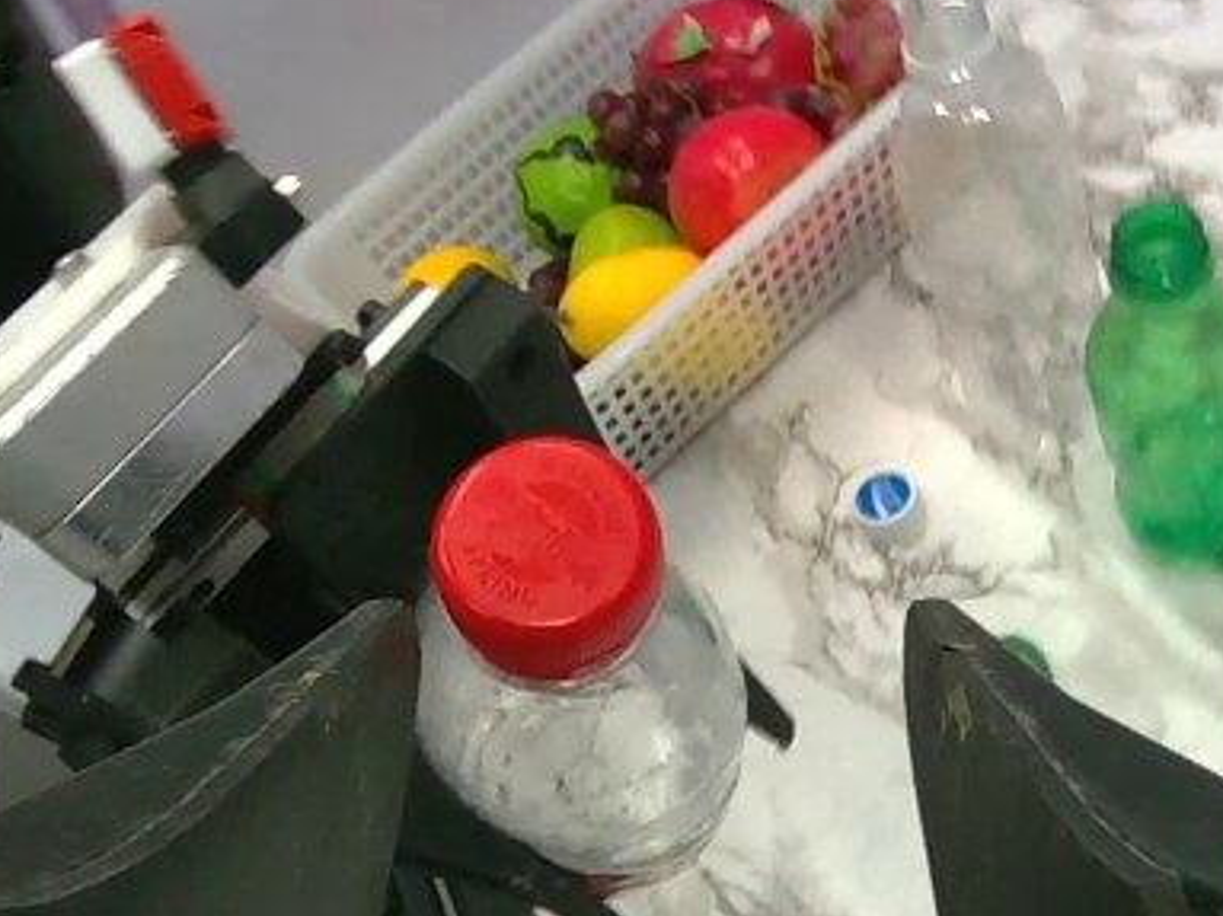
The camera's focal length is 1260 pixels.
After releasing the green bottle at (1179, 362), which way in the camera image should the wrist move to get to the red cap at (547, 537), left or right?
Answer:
Left.
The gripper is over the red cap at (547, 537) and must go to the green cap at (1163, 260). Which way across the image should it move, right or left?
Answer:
Right.
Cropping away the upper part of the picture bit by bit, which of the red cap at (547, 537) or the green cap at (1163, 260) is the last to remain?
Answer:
The red cap.
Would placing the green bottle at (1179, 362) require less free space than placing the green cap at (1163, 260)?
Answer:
No.
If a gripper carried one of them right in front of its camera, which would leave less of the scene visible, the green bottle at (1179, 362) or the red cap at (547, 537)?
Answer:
The green bottle.
